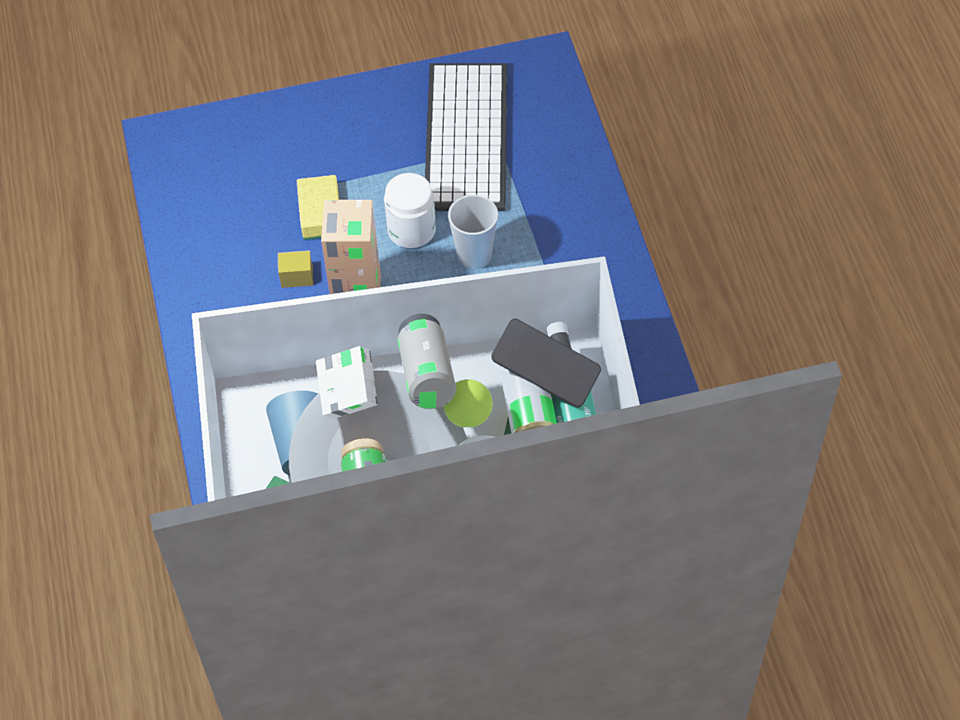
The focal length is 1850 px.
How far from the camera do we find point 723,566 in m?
2.451

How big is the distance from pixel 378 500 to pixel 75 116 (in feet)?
7.241

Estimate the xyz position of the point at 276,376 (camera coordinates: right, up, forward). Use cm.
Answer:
(-30.6, -2.5, 277.9)

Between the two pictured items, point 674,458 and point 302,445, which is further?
point 302,445

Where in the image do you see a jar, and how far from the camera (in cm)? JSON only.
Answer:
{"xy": [410, 210], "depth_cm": 281.9}

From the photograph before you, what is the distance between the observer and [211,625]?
2.226m

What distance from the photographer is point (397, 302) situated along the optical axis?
8.799ft

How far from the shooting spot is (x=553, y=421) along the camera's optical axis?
2.626 meters

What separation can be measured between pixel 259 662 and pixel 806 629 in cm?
132.9

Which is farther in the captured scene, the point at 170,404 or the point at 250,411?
the point at 170,404

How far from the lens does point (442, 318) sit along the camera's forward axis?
2737mm

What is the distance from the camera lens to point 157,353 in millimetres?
3689

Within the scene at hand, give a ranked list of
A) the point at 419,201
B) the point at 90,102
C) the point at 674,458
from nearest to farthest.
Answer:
the point at 674,458 → the point at 419,201 → the point at 90,102

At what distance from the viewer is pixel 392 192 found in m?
2.831

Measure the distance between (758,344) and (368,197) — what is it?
1.049 metres

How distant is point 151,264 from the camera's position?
289.8 centimetres

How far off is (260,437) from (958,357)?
1574 millimetres

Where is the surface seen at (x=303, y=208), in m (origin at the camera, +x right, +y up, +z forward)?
(-0.277, 0.238, 2.903)

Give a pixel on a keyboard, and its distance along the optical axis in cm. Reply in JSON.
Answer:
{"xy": [466, 132], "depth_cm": 300.7}
